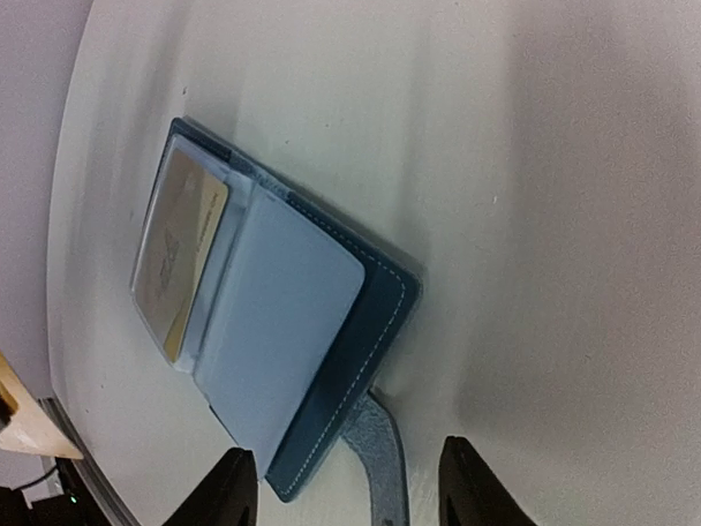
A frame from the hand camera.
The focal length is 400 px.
The distance from the camera to the spot at pixel column 391, row 430 is 113 mm.
From where the picture was taken, the spot at pixel column 112, row 74 is about 270 mm away.
The range from the camera to the spot at pixel column 562, row 407 is 87 mm.
From the lens, the spot at pixel column 274, row 113 is about 146 mm away.
Looking at the spot at pixel column 194, row 28 and the spot at pixel column 572, row 370, what sits nearer the lens is the spot at pixel column 572, row 370.
The spot at pixel column 600, row 416 has a depth from the camera of 81 mm.
